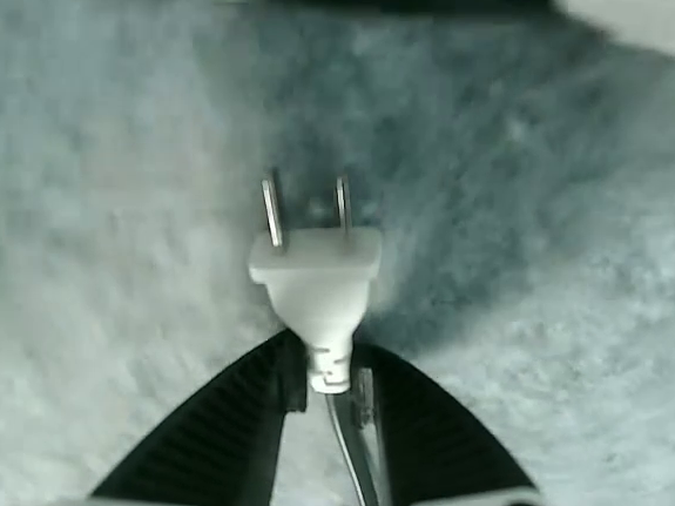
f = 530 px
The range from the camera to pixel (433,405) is 4in.
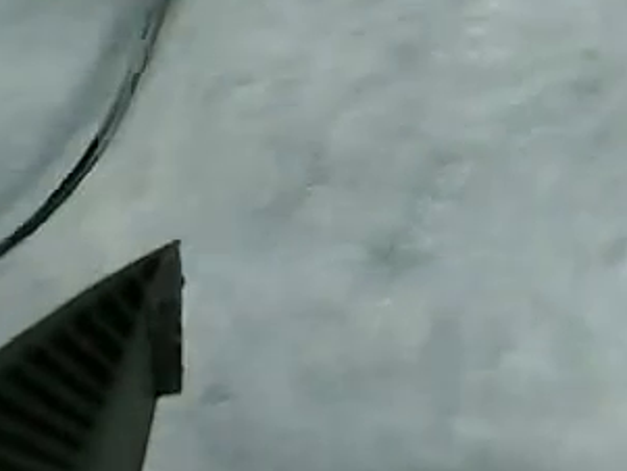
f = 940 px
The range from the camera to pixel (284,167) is 8in.
